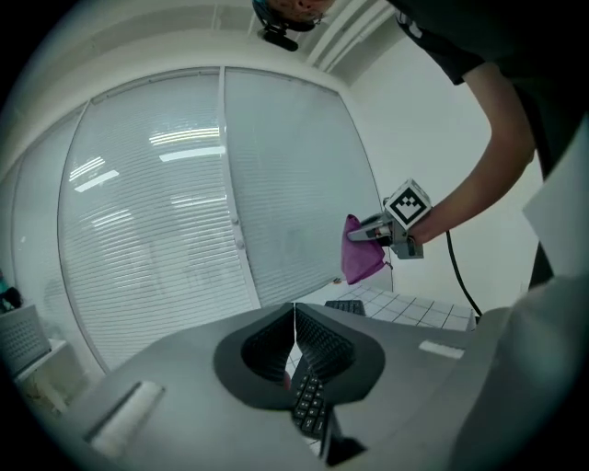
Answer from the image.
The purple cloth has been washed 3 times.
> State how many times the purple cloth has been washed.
3 times
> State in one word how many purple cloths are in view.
One
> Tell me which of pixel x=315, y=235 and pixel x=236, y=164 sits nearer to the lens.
Pixel x=236, y=164.
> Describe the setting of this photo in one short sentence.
It is an indoor room with white walls and large glass panels with blinds behind them.
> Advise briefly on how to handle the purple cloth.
Pinch a fold and lift gently.
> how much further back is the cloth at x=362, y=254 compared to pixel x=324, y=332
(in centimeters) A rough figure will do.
27 cm.
